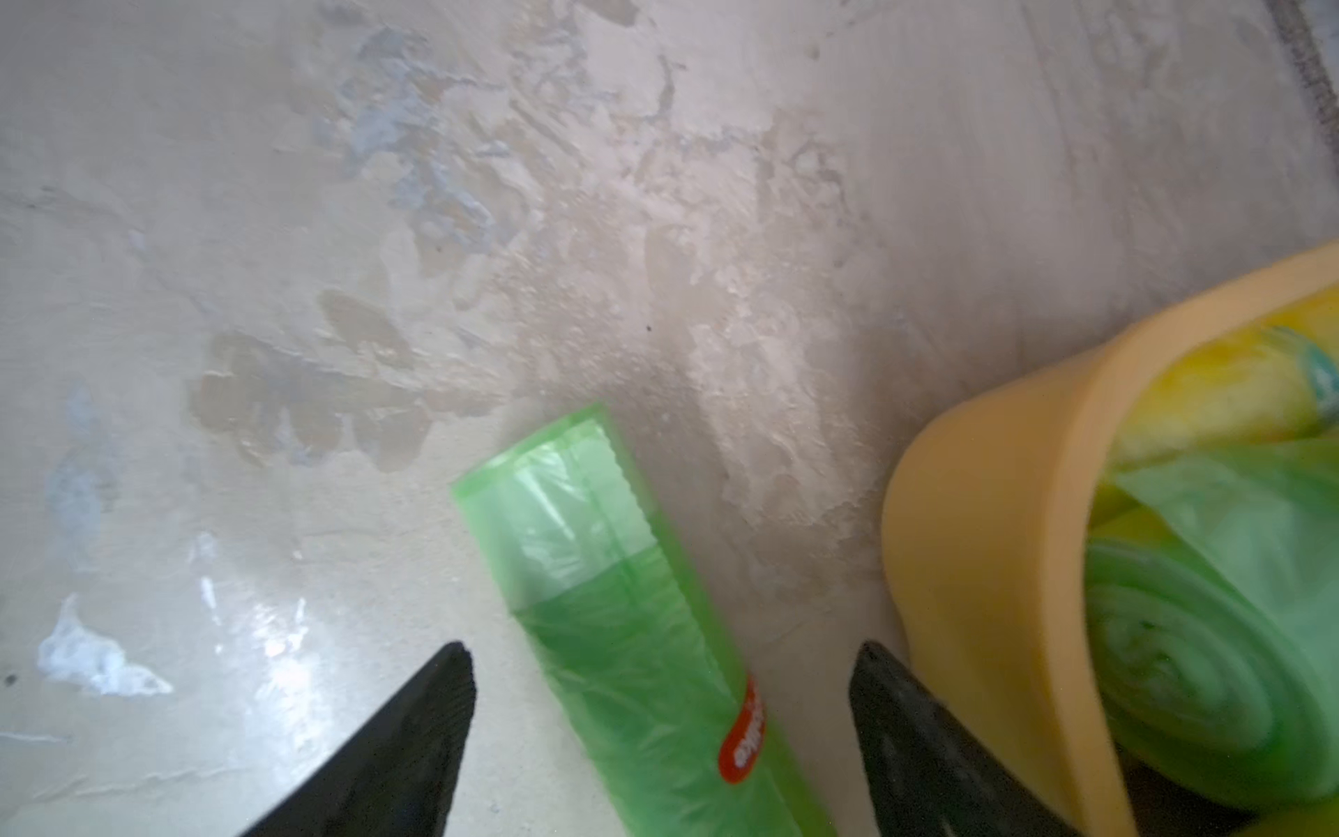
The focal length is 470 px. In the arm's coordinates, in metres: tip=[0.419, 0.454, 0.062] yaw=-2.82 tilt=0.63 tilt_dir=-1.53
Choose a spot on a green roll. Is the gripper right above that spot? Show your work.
Green roll: pixel (616, 616)
Spot straight below the gripper: (653, 661)
Error right in the image ≈ -0.008 m
Error up in the image ≈ 0.010 m
Image right, in the arm's axes = (cos(yaw), sin(yaw)) = (cos(-2.82), sin(-2.82)) = (-0.949, -0.316)
Image up, in the arm's axes = (-sin(yaw), cos(yaw)) = (0.316, -0.949)
Move = error right * image right + error up * image up = -0.008 * (-0.949, -0.316) + 0.010 * (0.316, -0.949) = (0.011, -0.007) m
New position = tip + move = (0.419, 0.454) + (0.011, -0.007) = (0.430, 0.447) m
Distance to move = sqrt(0.011^2 + (-0.007)^2) = 0.013 m
Lined up (within 0.02 m)? 0.013 < 0.02, so yes
